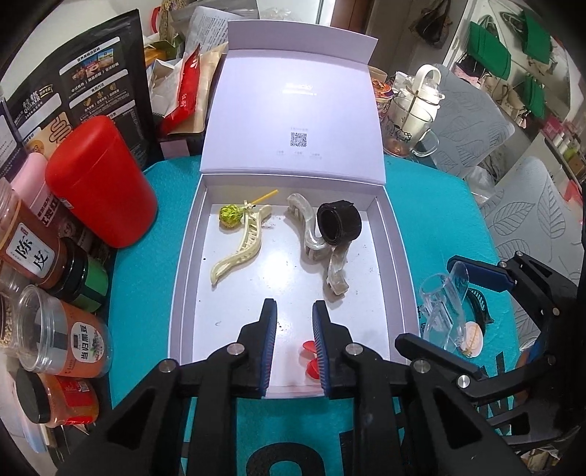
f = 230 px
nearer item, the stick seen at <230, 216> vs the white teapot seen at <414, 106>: The stick
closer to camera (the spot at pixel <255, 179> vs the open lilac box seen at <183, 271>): The open lilac box seen at <183, 271>
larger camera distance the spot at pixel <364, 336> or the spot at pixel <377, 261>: The spot at pixel <377, 261>
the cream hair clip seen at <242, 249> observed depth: 9.3 inches
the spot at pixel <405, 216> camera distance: 12.0 inches
